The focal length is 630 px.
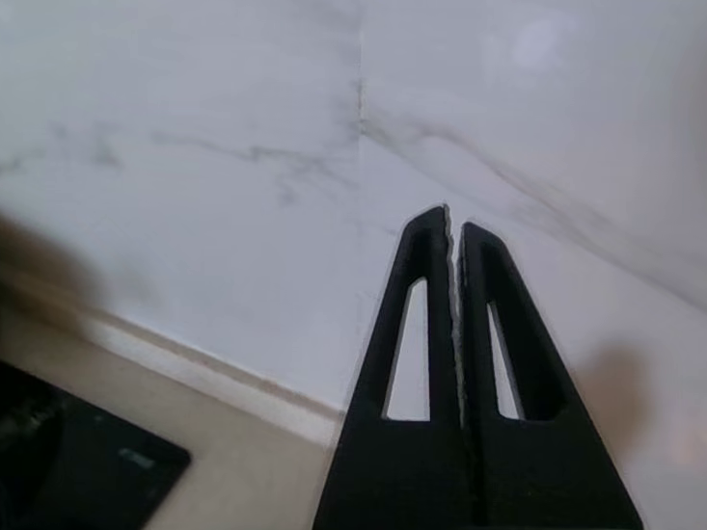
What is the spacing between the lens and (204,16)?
1.099ft

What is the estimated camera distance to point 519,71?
277 millimetres

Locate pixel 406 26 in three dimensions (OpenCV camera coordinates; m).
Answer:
(0.025, -0.110, 0.287)

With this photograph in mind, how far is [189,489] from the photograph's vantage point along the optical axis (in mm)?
521

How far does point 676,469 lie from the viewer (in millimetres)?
393

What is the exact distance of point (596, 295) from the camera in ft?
1.11

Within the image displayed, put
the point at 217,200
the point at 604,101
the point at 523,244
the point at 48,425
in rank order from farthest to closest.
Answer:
the point at 48,425, the point at 217,200, the point at 523,244, the point at 604,101

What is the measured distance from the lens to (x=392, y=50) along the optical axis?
298mm

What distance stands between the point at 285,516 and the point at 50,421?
227 mm

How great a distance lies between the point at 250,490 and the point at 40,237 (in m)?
0.29

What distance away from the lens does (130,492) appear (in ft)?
1.69

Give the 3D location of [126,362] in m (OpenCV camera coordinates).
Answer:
(-0.215, 0.093, 0.613)

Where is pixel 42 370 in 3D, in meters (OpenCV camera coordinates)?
(-0.290, 0.099, 0.606)

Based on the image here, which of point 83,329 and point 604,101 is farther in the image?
point 83,329

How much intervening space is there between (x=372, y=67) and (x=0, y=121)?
31.8cm

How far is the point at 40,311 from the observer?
641mm

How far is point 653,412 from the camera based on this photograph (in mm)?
373

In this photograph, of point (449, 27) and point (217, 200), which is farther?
point (217, 200)

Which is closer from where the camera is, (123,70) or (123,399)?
(123,70)

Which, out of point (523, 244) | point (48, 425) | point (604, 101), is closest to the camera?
point (604, 101)

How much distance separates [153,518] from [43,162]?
0.29 meters

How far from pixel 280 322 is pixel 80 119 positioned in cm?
19.9

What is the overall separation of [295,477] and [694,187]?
388 mm
